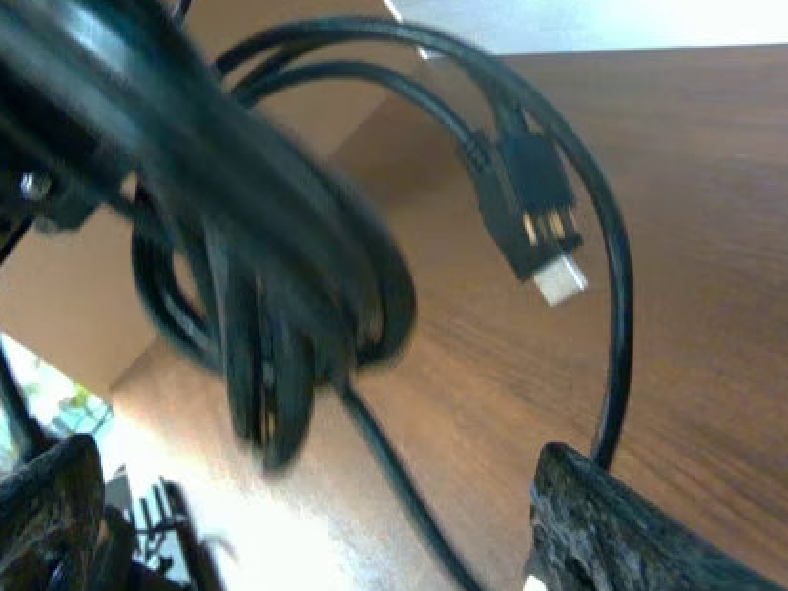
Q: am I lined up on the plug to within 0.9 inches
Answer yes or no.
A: No
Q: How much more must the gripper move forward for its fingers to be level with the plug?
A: Approximately 3 inches
